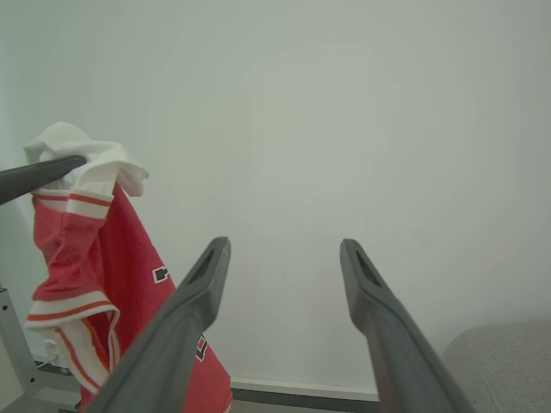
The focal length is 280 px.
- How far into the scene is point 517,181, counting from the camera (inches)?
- 18.5 in.
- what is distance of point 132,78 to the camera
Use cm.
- 64.0 cm.
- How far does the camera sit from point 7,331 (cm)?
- 69.7 cm.
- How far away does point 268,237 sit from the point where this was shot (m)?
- 0.620 m.
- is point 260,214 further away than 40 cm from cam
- Yes.
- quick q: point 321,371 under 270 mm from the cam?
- No.
